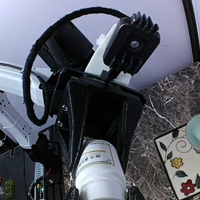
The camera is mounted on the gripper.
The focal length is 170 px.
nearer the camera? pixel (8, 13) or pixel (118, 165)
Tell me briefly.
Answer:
Going with pixel (118, 165).
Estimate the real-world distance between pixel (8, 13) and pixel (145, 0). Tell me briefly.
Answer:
I'd say 49.7 centimeters.
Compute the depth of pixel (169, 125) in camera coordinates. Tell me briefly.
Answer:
The depth is 51.8 centimeters.
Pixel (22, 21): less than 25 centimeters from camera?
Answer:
No.
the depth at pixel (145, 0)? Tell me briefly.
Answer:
Maybe 55.8 centimeters.
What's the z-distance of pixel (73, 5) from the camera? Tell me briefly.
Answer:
Maybe 52.7 centimeters.
